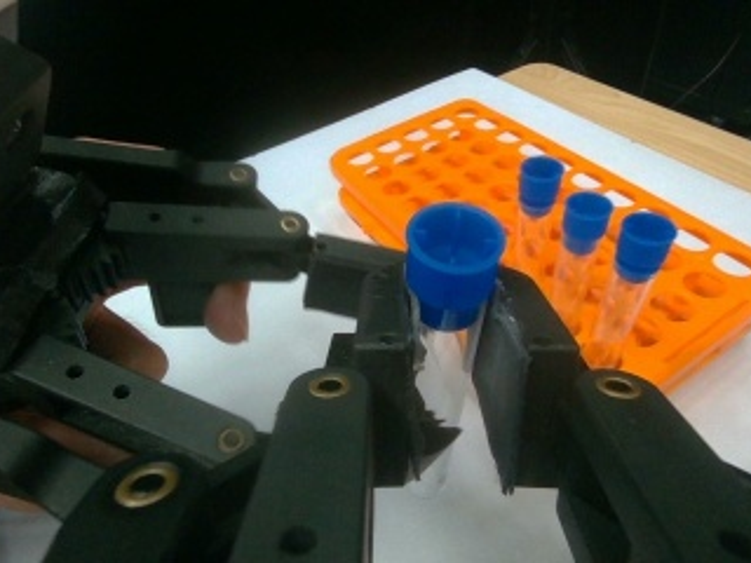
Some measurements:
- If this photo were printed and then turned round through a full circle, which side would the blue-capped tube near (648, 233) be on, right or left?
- Right.
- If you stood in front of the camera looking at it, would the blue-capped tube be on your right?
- No.
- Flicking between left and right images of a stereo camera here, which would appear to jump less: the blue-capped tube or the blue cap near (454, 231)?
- The blue-capped tube.
